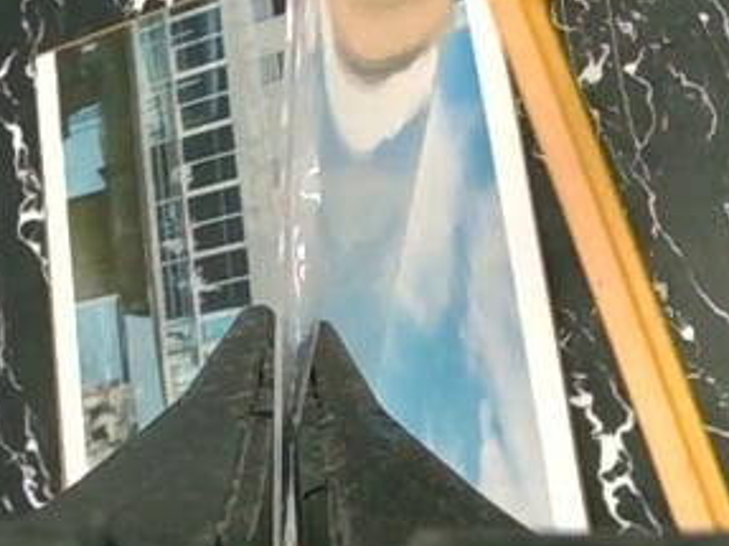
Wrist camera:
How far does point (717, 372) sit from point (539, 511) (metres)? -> 0.102 m.
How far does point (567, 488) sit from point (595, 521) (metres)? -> 0.019 m.
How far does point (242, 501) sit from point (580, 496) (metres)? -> 0.446 m.
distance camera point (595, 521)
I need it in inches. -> 20.0 in.
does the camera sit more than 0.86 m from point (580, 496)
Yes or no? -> No.
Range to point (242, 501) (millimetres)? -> 86 mm.
